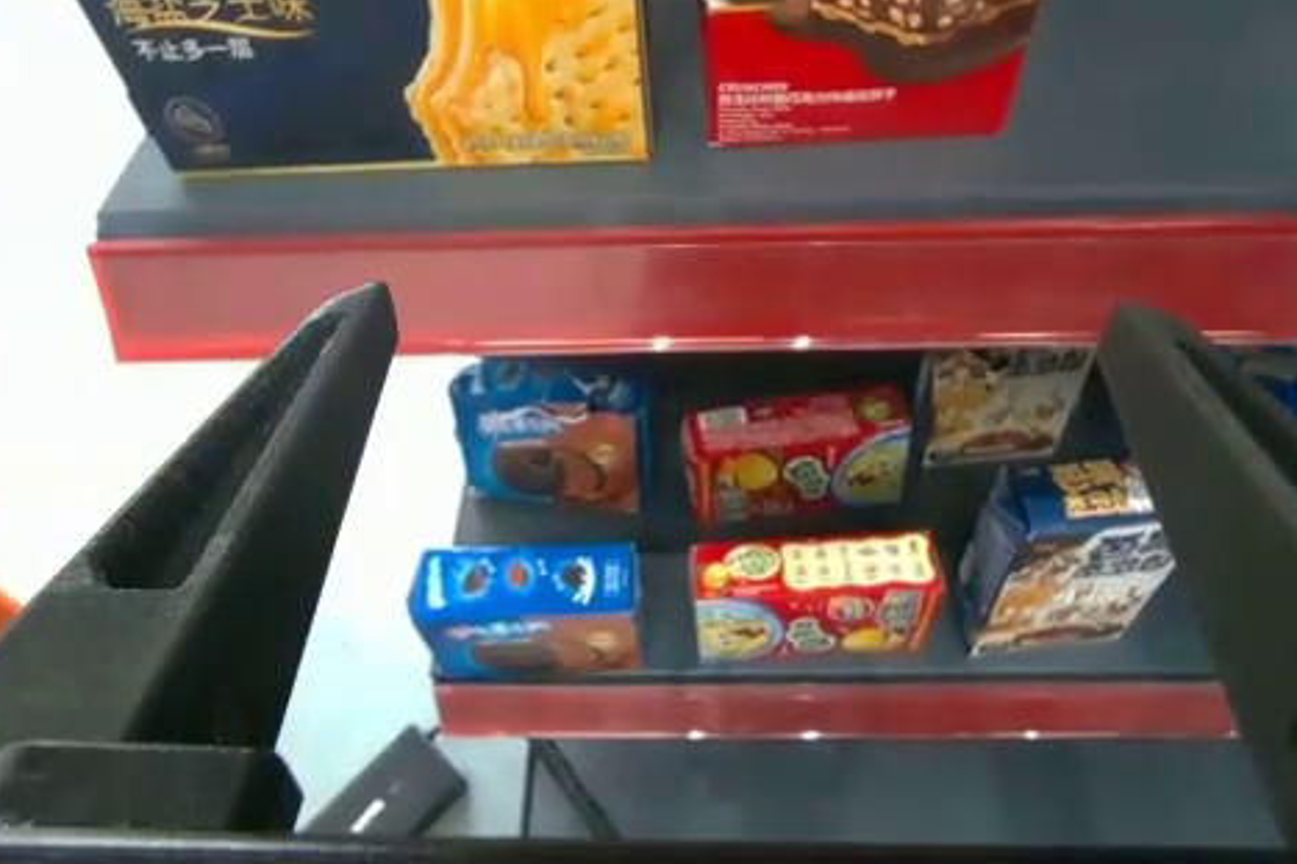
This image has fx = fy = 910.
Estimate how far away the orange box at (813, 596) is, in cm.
53.4
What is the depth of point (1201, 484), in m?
0.100
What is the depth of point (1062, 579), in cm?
49.6
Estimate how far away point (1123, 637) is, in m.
0.546
